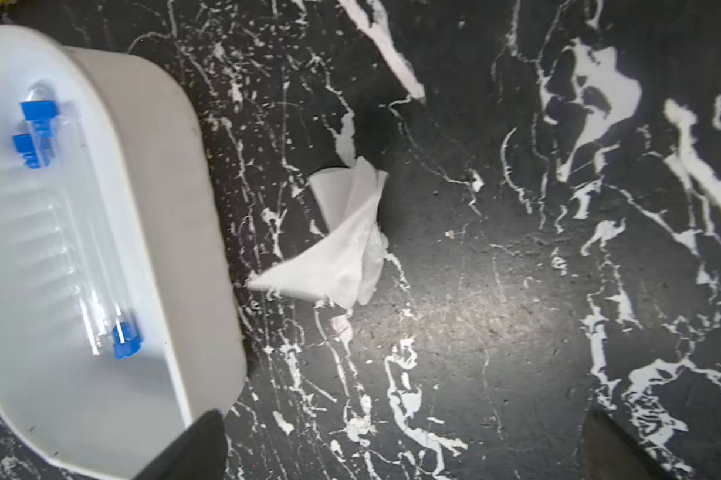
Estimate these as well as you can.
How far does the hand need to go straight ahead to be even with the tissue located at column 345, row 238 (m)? 0.131 m
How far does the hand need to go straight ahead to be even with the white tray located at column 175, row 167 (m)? 0.129 m
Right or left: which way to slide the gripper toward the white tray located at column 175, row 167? Left
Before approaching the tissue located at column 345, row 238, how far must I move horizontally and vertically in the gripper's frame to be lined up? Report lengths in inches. 1.4 in left, then 1.1 in down
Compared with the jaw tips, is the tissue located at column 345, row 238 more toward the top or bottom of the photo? Top
